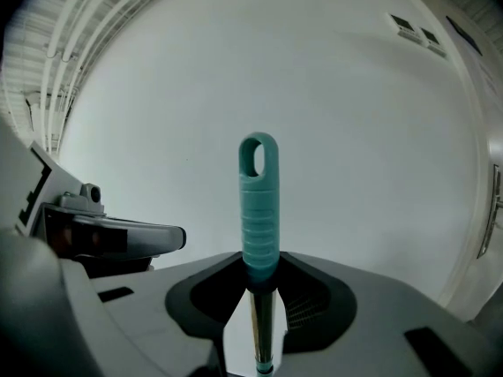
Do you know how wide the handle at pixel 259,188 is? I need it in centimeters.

roughly 2.2 cm

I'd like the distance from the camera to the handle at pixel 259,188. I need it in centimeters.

roughly 7.3 cm

